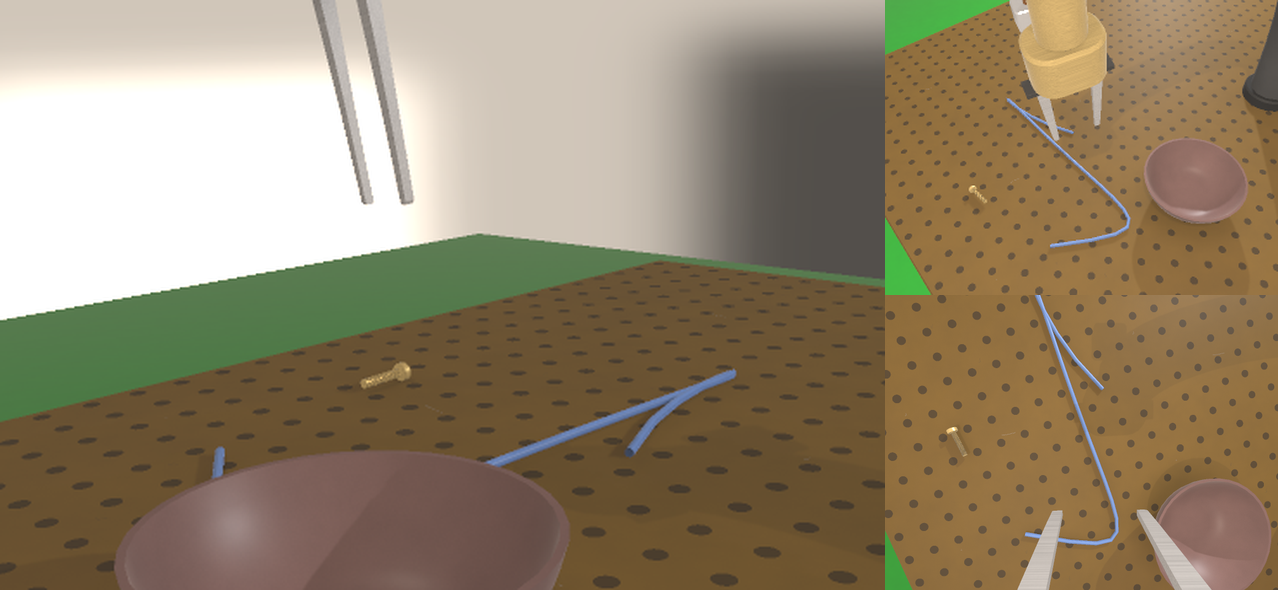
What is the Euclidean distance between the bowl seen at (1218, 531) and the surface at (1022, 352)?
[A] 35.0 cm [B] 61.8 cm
[A]
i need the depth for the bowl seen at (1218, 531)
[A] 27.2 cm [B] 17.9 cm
[A]
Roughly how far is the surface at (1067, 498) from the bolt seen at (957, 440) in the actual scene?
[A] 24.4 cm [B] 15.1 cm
[B]
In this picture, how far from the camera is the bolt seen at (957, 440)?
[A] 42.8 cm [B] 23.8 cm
[B]
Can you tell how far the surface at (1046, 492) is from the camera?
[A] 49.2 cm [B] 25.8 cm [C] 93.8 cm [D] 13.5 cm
[B]
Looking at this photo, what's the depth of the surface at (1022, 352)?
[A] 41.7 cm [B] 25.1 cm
[B]
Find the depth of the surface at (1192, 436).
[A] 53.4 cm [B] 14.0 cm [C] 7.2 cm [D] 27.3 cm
[D]
